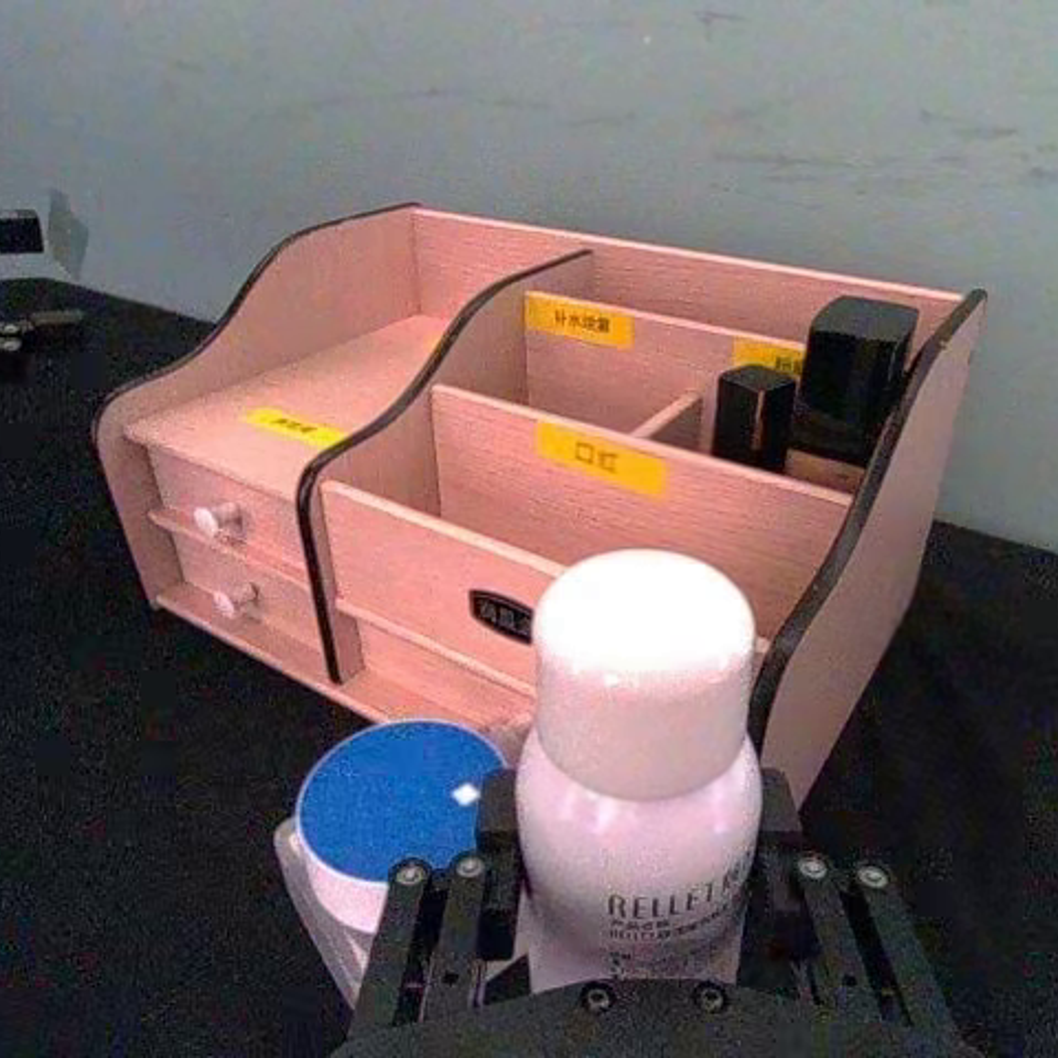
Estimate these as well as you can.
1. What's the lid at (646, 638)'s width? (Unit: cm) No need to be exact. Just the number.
3
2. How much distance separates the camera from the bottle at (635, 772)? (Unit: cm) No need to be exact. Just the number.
12
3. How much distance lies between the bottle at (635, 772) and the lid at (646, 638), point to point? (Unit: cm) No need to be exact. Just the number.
2
